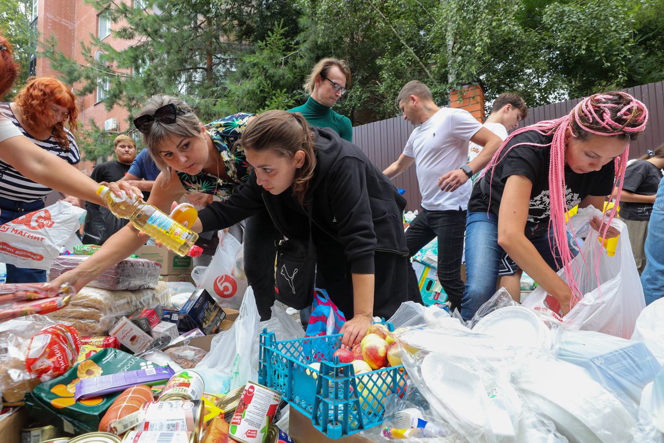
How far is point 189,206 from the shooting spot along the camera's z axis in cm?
175

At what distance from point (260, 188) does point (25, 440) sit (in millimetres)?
1178

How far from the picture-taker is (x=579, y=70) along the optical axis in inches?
419

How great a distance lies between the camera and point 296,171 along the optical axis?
5.55 ft

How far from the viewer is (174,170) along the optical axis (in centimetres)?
196

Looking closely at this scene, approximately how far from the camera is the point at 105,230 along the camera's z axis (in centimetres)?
430

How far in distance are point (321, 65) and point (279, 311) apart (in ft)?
5.96

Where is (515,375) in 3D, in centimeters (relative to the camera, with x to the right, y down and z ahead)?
(44, 37, 104)

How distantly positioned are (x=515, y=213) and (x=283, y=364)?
1.07 metres

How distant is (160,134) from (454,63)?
7988 mm

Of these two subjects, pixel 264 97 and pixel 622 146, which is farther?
pixel 264 97

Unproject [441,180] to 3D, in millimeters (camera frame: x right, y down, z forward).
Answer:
(632, -237, 2490)

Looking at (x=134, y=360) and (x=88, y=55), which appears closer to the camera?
(x=134, y=360)

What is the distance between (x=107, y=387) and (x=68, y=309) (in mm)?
996

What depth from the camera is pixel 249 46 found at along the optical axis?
10.3m

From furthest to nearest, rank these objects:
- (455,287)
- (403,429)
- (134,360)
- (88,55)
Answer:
(88,55) → (455,287) → (134,360) → (403,429)

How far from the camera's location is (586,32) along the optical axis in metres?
8.95

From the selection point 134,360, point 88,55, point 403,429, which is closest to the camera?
point 403,429

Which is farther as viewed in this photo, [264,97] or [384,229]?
[264,97]

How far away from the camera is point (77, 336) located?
5.11ft

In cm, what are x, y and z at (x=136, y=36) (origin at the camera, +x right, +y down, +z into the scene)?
(-440, -417, 976)

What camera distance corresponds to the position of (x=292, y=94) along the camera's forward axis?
30.6ft

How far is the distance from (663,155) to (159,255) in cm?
451
